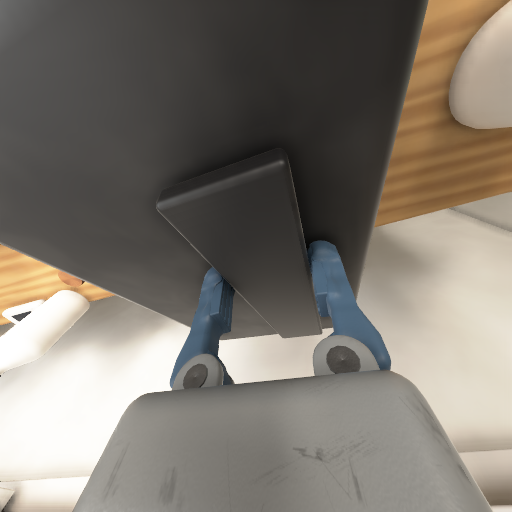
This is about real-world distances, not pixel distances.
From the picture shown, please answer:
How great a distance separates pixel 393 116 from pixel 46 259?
7.56 inches

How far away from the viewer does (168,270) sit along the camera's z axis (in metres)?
0.13

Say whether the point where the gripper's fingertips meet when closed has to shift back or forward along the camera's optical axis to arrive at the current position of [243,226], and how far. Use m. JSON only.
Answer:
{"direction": "back", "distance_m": 0.047}

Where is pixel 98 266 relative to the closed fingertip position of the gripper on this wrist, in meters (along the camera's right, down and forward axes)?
(-0.113, -0.001, 0.003)

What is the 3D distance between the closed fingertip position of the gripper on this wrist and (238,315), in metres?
0.11

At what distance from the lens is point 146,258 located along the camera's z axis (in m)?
0.12

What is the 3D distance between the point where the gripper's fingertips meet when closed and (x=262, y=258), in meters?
0.03

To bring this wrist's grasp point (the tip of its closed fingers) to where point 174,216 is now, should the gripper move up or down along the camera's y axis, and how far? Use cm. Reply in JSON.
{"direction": "up", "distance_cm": 2.3}

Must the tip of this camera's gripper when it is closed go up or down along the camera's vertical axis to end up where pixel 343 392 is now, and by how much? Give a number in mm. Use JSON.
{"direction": "down", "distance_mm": 19}

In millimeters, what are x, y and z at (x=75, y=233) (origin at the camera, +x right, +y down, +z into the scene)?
(-96, -12, 100)

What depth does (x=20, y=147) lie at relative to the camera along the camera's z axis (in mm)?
66

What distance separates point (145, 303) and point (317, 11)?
0.20 m

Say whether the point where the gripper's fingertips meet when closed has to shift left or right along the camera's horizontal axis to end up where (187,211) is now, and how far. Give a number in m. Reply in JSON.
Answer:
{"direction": "left", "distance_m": 0.033}

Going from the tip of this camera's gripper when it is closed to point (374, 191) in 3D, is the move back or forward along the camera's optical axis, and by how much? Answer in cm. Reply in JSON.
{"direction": "back", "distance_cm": 3.6}

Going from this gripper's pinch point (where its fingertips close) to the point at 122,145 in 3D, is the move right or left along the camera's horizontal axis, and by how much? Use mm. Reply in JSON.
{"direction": "left", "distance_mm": 55}

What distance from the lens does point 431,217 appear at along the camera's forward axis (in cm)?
117.4

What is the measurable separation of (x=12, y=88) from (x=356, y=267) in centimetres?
17.6

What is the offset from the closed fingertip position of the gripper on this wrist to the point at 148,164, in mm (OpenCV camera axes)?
(-49, -43, -51)

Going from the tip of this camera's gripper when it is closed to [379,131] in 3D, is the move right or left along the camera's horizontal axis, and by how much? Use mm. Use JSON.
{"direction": "right", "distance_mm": 35}

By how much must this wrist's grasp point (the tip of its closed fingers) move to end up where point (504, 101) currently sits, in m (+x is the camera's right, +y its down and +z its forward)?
(0.382, -0.251, 0.174)
